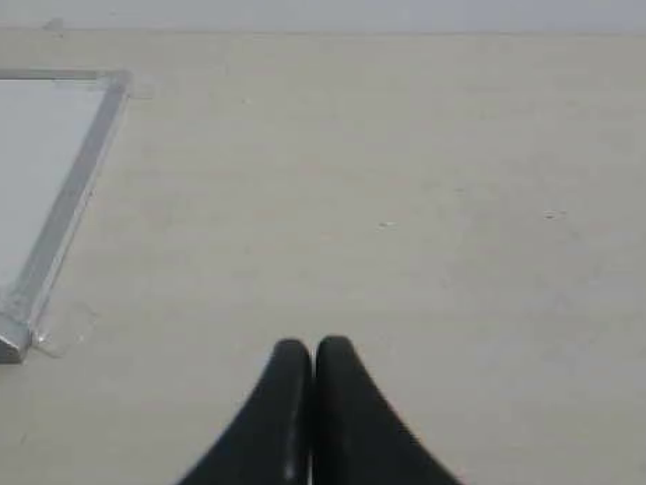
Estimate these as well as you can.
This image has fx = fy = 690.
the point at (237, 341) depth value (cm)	35
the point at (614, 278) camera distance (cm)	39
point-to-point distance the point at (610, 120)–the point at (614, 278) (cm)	19
